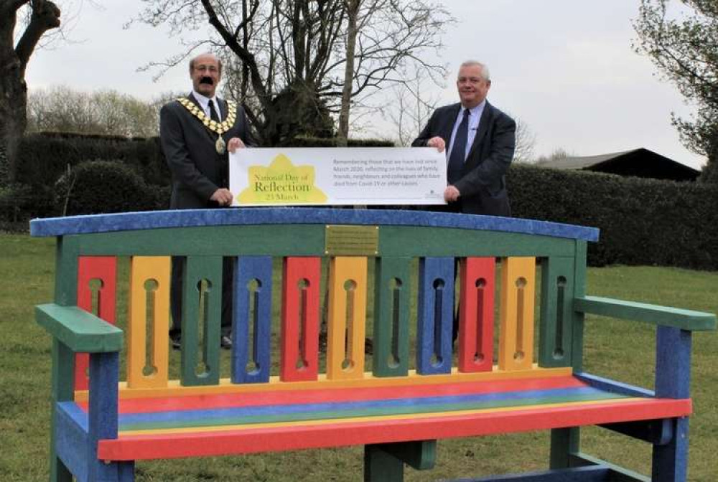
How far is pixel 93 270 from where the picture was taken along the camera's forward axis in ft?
9.01

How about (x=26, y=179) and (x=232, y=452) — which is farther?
(x=26, y=179)

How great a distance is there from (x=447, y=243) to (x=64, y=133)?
20.3 m

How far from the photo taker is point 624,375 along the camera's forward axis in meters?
6.05

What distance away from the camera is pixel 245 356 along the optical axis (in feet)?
9.77

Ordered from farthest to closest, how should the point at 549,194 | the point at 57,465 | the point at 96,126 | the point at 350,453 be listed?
the point at 96,126 > the point at 549,194 > the point at 350,453 > the point at 57,465

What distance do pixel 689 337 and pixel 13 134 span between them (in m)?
18.4

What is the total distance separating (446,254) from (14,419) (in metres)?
2.47

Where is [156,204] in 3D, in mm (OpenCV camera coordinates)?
(-4182, -748, 17578)

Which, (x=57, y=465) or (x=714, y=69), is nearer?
(x=57, y=465)

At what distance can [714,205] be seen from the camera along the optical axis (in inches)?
788

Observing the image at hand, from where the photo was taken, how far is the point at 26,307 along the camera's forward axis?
7977mm

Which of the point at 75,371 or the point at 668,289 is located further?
the point at 668,289

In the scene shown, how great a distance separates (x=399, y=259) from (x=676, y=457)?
4.01 feet

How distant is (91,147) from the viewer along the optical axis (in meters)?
19.3

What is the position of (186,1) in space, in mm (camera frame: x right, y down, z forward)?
(-3266, -4542, 16125)

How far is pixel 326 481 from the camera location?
12.4 ft

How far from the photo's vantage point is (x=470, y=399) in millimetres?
3012

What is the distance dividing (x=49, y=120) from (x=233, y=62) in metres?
22.0

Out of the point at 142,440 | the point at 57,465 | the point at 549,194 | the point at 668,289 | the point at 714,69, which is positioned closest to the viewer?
the point at 142,440

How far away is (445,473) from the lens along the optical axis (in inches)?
156

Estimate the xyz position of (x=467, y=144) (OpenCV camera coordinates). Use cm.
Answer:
(60, -53, 471)

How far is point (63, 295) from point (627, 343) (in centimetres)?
571
